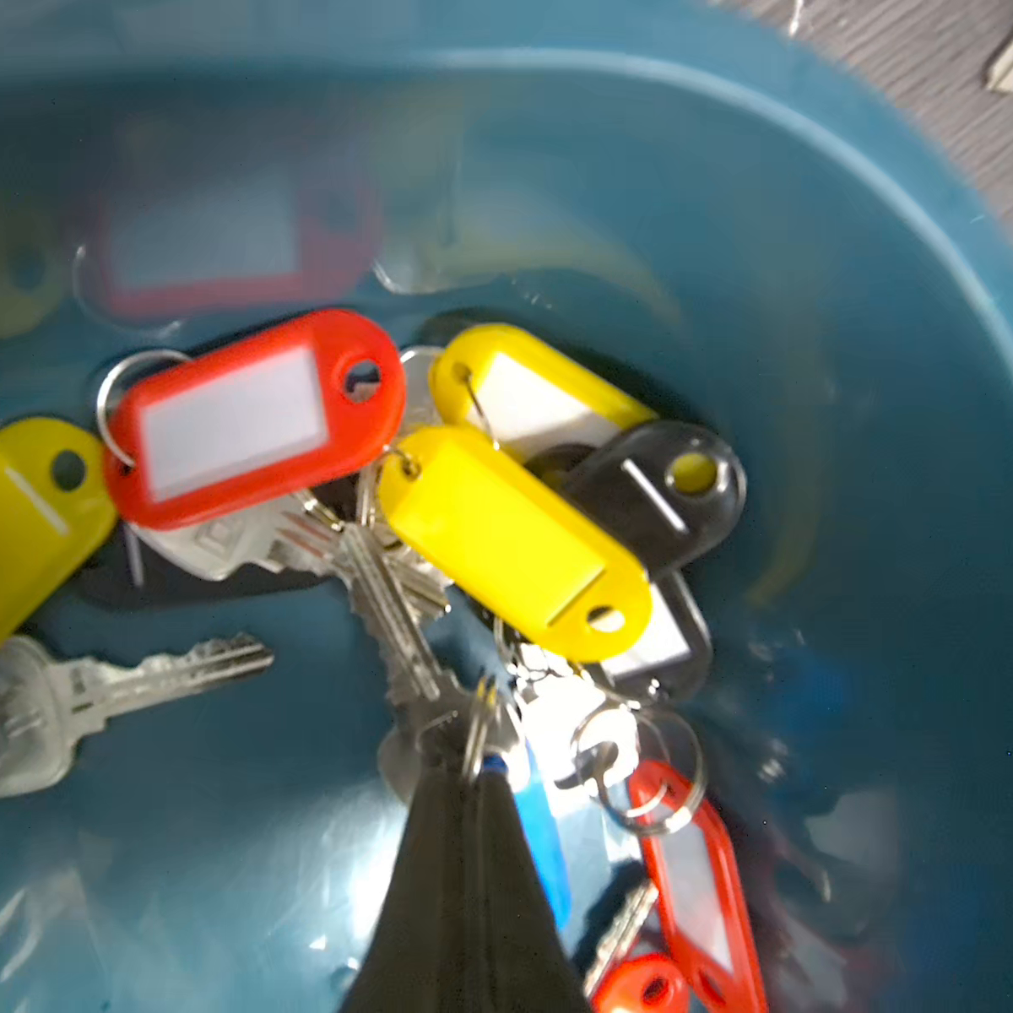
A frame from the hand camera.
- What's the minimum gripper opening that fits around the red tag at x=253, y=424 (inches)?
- Close to 0.8 inches.
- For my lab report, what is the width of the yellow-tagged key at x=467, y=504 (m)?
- My estimate is 0.019 meters.
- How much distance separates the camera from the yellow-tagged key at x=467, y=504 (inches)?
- That's 3.3 inches.
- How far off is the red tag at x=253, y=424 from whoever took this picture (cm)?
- 7.9 centimeters.
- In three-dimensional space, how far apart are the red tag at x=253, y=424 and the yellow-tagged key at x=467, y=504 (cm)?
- About 3.2 centimeters apart.
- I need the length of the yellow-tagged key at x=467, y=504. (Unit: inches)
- 1.7 inches, roughly.
